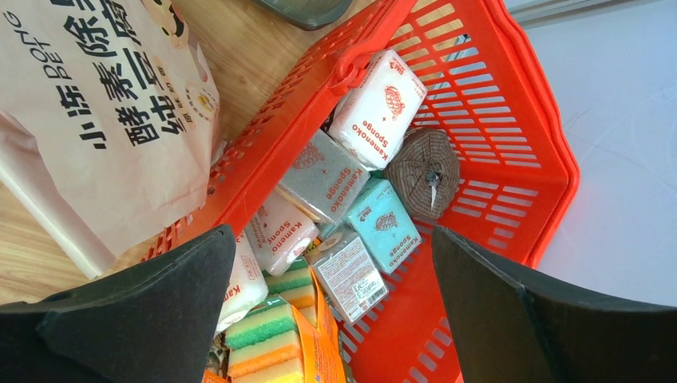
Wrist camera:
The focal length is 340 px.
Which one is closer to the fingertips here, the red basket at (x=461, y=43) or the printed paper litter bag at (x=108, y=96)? The printed paper litter bag is the closer one.
